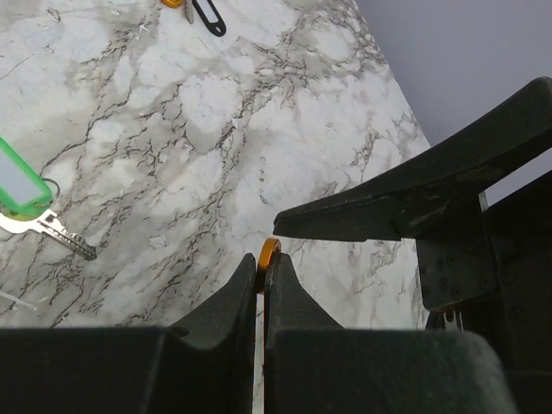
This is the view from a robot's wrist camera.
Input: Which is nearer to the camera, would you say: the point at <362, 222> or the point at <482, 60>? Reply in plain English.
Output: Of the point at <482, 60> and the point at <362, 222>, the one nearer the lens is the point at <362, 222>.
